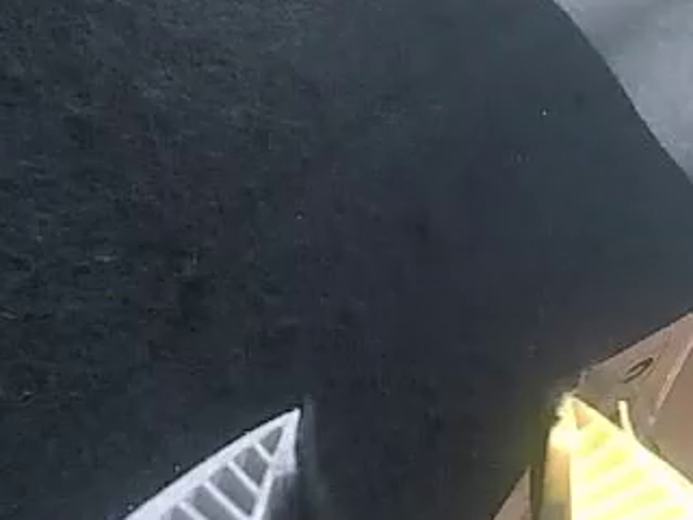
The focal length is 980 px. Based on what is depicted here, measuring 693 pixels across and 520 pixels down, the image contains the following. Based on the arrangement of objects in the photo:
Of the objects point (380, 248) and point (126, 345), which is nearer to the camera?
point (126, 345)

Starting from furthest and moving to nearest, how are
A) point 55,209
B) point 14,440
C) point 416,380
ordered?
point 416,380, point 55,209, point 14,440

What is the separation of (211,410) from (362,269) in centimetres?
7.1

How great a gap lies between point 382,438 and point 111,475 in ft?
0.246

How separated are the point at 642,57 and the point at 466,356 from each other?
406mm

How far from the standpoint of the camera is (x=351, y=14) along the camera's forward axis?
33.4 cm

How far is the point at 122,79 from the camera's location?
0.848 ft

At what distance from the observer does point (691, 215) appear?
0.424 meters

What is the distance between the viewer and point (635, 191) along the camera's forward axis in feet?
1.319

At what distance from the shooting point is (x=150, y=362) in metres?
0.223

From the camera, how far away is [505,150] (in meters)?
0.355

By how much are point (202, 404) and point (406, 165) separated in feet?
0.394

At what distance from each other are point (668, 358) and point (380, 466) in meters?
0.096

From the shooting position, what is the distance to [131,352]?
0.221m

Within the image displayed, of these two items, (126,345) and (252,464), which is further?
(126,345)

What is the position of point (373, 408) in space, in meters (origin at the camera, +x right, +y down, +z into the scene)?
(0.007, 0.039, 0.257)

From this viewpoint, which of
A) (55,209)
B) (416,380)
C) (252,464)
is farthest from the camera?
(416,380)

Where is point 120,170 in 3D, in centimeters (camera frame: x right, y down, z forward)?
(-5.4, -2.2, 24.4)

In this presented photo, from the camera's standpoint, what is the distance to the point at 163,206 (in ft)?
0.807

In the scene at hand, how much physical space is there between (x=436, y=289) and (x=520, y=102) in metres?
0.116

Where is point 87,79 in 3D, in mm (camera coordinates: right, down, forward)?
(-63, -44, 251)

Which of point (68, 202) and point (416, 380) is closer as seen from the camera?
point (68, 202)

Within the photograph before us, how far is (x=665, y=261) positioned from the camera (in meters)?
0.391
